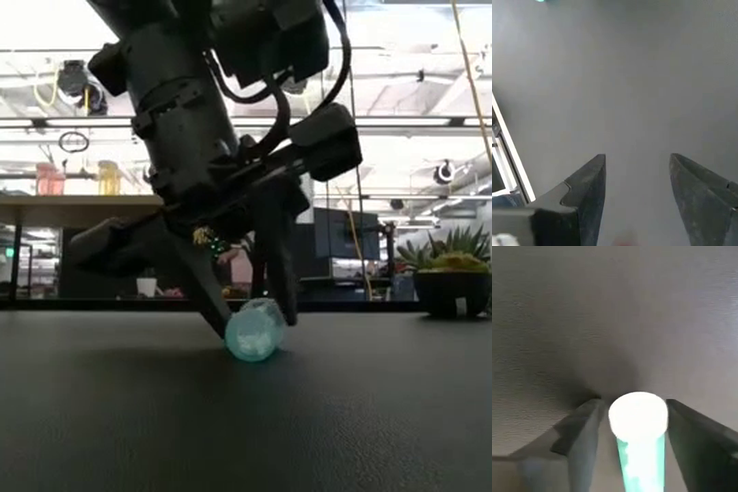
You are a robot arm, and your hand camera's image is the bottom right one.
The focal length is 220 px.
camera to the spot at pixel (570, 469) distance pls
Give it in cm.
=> Around 6.5 cm.
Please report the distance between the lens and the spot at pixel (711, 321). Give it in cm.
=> Approximately 10.8 cm.
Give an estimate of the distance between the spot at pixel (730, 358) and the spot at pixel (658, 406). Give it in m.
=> Approximately 0.058 m.
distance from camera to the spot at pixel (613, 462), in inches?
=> 4.8 in, roughly.
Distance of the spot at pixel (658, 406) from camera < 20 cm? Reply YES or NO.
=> YES
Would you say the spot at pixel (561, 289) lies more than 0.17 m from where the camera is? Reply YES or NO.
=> NO
